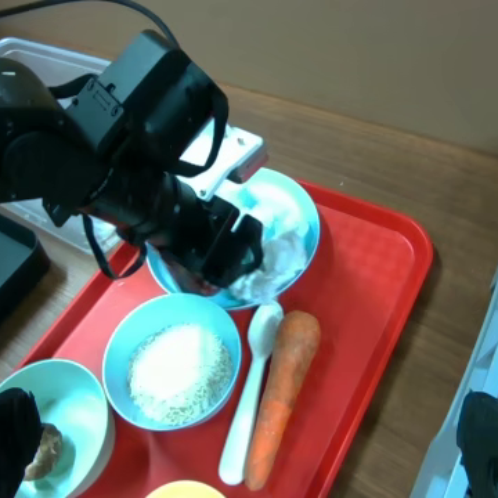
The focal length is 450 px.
- Is the pale blue-white bowl at (172,310) placed to the right of the hand?
- no
- Select the object farther from the gripper's fingertips: the red tray at (356,289) or the carrot.
- the red tray
